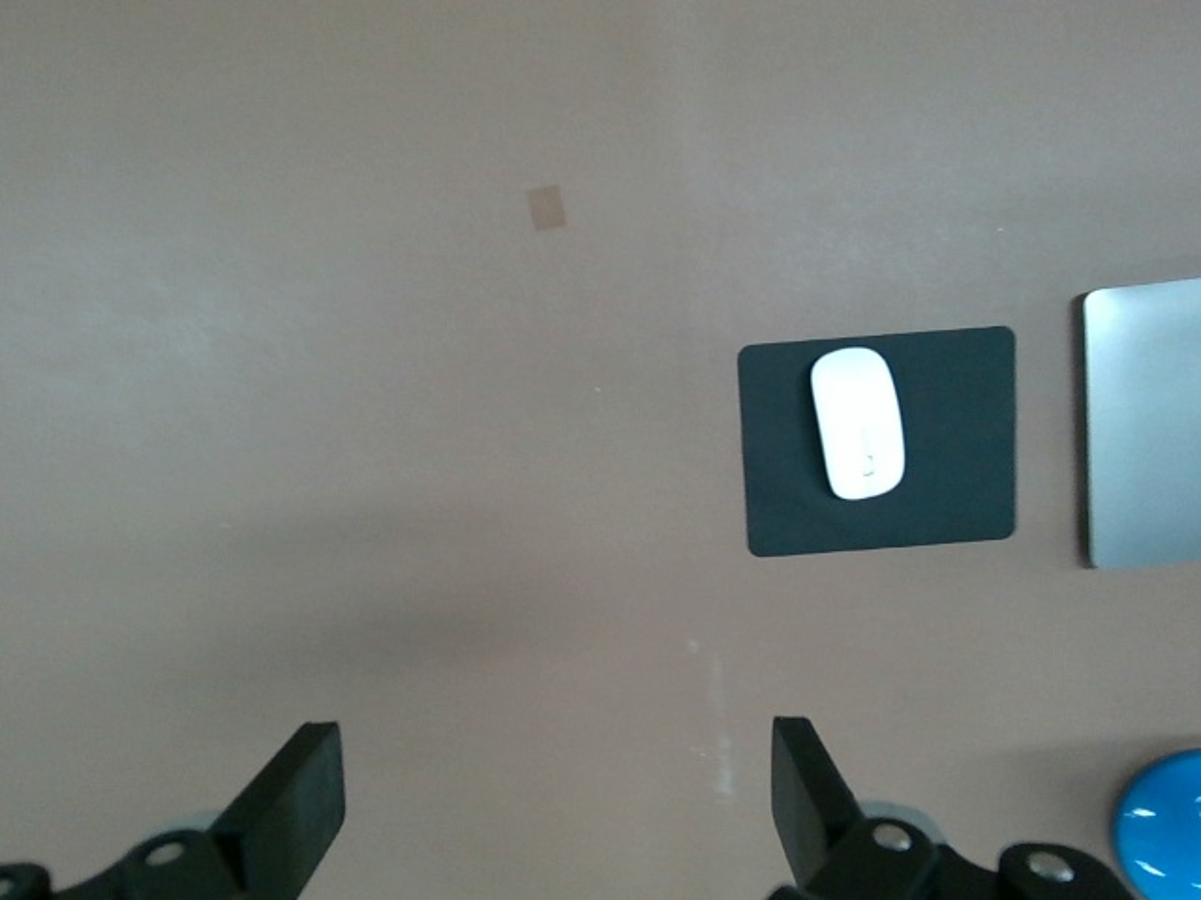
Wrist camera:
To grasp the white mouse, what opening width is needed?
a. 12.9 centimeters
b. 6.0 centimeters
b
Where along the depth axis is the white mouse, counting from the camera?
a. 35.6 centimeters
b. 52.9 centimeters
b
Let me know the depth of the lamp.
a. 120.0 centimeters
b. 249.5 centimeters
c. 57.8 centimeters
c
